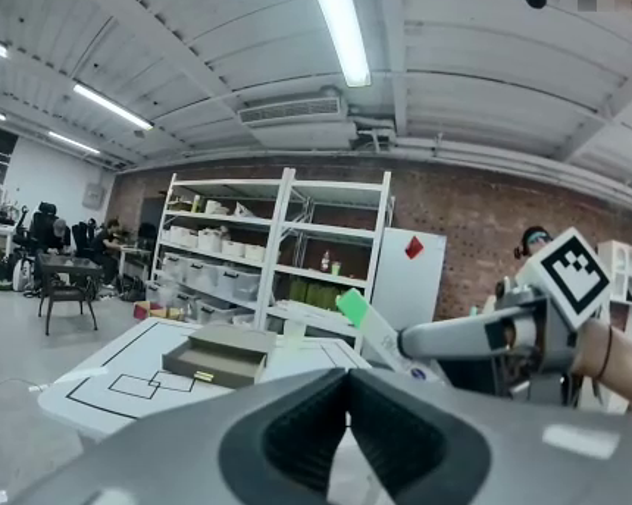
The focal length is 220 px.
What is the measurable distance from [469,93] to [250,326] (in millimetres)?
3129

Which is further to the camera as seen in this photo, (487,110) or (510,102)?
(487,110)

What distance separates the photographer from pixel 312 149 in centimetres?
275.4

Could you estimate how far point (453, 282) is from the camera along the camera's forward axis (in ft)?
6.821

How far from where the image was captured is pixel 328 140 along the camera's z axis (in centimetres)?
247.4

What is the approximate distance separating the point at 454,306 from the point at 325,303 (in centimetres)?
138.1

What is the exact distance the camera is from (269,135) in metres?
2.636

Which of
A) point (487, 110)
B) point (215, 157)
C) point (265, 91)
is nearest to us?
point (487, 110)

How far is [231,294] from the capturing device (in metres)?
2.256

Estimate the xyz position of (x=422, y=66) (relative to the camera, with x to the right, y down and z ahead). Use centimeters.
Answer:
(87.3, -162.8, 145.9)

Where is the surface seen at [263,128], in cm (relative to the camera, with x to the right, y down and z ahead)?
(-65.5, -150.9, 250.5)

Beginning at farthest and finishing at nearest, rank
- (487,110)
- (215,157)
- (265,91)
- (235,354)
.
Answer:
(215,157), (265,91), (487,110), (235,354)

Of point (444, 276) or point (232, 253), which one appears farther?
point (232, 253)

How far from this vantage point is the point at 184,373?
0.460 metres

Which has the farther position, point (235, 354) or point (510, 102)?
point (510, 102)

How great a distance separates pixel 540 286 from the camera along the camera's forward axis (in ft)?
0.390

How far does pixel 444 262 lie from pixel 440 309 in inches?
20.20

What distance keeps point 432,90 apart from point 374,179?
1.171 metres

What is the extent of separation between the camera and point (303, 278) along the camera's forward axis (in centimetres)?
234.7

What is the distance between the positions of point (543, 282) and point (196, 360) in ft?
2.319

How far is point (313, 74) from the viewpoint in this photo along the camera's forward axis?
6.169 ft

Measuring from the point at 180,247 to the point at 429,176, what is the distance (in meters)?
3.173

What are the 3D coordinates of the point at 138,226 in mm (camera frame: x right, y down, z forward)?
(-3532, -524, 3860)
